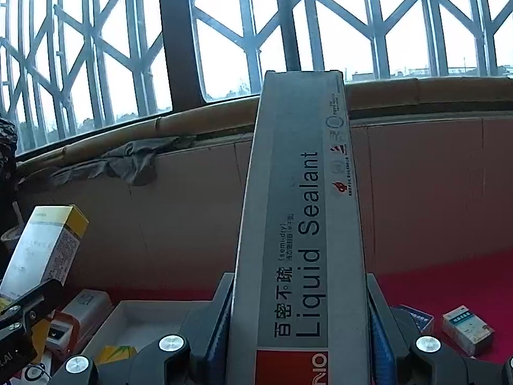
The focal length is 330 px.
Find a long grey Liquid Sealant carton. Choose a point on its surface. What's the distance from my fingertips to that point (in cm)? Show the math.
Where the fingertips would meet: pixel (298, 286), depth ≈ 12.9 cm
Long grey Liquid Sealant carton: pixel (301, 255), depth ≈ 10.6 cm
Forward = object depth − fingertip depth = 10.6 − 12.9 = -2.3 cm
Right of the fingertips ≈ 0.1 cm
Down from the fingertips ≈ -1.7 cm
Distance = √(forward² + right² + down²) = √((-2.3)² + 0.1² + (-1.7)²) = 2.9 cm
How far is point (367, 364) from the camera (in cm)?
8.4
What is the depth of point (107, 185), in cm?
50.2
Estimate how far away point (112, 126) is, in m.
0.60
